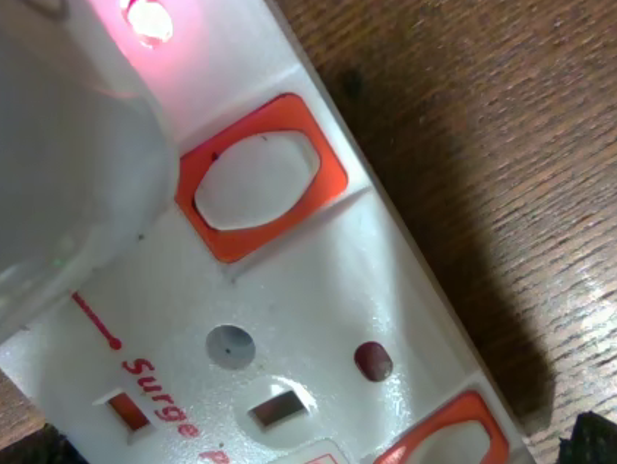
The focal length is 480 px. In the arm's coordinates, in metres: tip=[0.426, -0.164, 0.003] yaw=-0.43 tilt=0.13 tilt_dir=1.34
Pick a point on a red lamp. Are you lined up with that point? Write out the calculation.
Red lamp: pixel (145, 18)
Where the gripper would land: (344, 431)
Offset right in the image ≈ -0.023 m
Offset up in the image ≈ 0.072 m
Image right, in the arm's axes = (cos(yaw), sin(yaw)) = (cos(-0.43), sin(-0.43)) = (0.909, -0.417)
Image up, in the arm's axes = (-sin(yaw), cos(yaw)) = (0.417, 0.909)
Move = offset right * image right + offset up * image up = -0.023 * (0.909, -0.417) + 0.072 * (0.417, 0.909) = (0.009, 0.075) m
Goal = tip + move = (0.426, -0.164) + (0.009, 0.075) = (0.435, -0.089) m
Length of the move = sqrt(0.009^2 + 0.075^2) = 0.076 m
Lined up (within 0.02 m)? 0.076 >= 0.02, so no
